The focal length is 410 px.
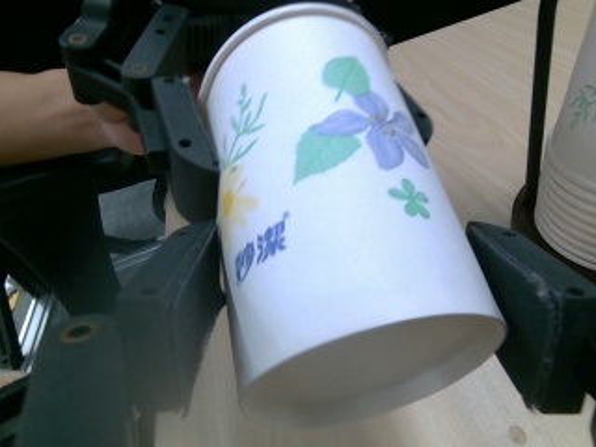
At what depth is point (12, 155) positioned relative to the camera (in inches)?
12.83

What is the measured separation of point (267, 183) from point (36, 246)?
39.6cm

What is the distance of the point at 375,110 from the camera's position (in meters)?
0.074

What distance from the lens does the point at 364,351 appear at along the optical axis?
60mm

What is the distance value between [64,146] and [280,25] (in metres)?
0.290

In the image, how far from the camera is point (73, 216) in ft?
1.238

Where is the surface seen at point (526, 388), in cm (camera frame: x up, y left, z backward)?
(-2.9, -4.0, -7.1)

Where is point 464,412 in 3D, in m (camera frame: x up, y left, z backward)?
(-0.078, -0.069, -0.165)

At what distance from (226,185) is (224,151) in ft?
0.037

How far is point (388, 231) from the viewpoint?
6.2 cm

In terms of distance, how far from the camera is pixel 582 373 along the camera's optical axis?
0.064 m

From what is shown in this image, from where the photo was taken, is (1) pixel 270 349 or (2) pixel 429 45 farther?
(2) pixel 429 45

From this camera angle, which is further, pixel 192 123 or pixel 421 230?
pixel 192 123

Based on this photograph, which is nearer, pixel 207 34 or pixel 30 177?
pixel 207 34

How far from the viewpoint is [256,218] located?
0.223ft

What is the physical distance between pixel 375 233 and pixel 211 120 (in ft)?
0.202

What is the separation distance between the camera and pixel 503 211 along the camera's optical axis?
0.238m
